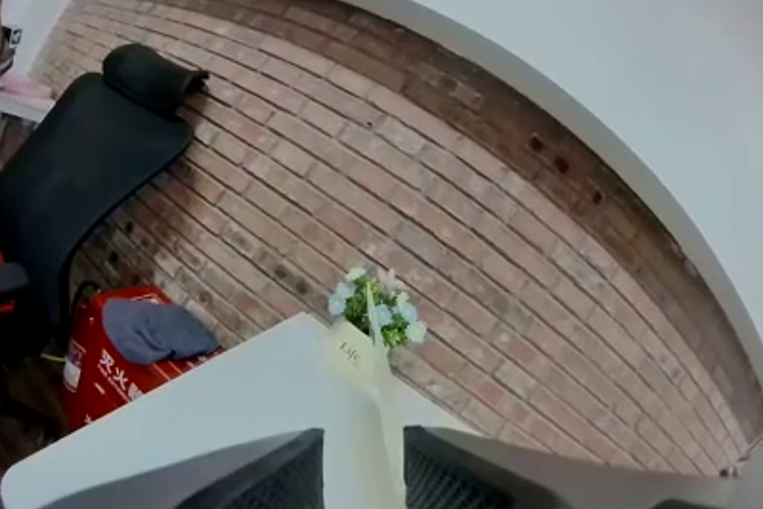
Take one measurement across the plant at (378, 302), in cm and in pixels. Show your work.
Physical size ≈ 17.1 cm
Endpoints: (343, 282), (427, 331)
Apparent size = √((427 - 343)² + (331 - 282)²) = 97 px
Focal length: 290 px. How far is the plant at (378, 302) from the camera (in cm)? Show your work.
Depth = focal length × physical size / apparent size = 290 × 17.1 / 97 = 51.1 cm
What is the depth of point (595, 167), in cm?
54.8
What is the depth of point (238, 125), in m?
0.662
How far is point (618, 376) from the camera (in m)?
0.586
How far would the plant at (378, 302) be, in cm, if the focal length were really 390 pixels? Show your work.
Depth = focal length × physical size / apparent size = 390 × 17.1 / 97 = 68.8 cm
